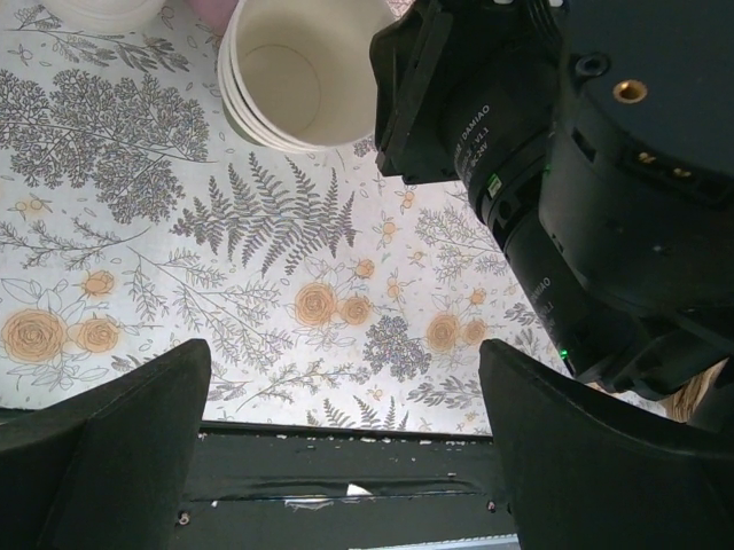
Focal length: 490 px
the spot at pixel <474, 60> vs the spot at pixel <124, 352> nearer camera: the spot at pixel <474, 60>
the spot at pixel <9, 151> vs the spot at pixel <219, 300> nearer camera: the spot at pixel <9, 151>
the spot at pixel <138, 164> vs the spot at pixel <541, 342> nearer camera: the spot at pixel <138, 164>
